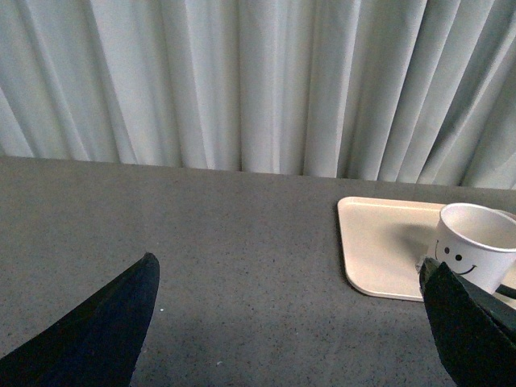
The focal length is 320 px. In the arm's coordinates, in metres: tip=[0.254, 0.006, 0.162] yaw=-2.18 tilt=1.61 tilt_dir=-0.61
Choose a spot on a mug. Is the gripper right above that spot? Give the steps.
Mug: pixel (479, 251)
Going straight down, the gripper lands: below the image
Gap right in the image ≈ 0.239 m
Gap up in the image ≈ 0.198 m
Image right, in the arm's axes = (cos(yaw), sin(yaw)) = (cos(-2.18), sin(-2.18)) = (-0.572, -0.820)
Image up, in the arm's axes = (-sin(yaw), cos(yaw)) = (0.820, -0.572)
Move = gap right * image right + gap up * image up = 0.239 * (-0.572, -0.820) + 0.198 * (0.820, -0.572) = (0.026, -0.309) m
Target = tip + move = (0.254, 0.006) + (0.026, -0.309) = (0.280, -0.303) m
Length of the move = sqrt(0.026^2 + (-0.309)^2) = 0.310 m
Lined up (within 0.02 m)? 0.310 >= 0.02, so no
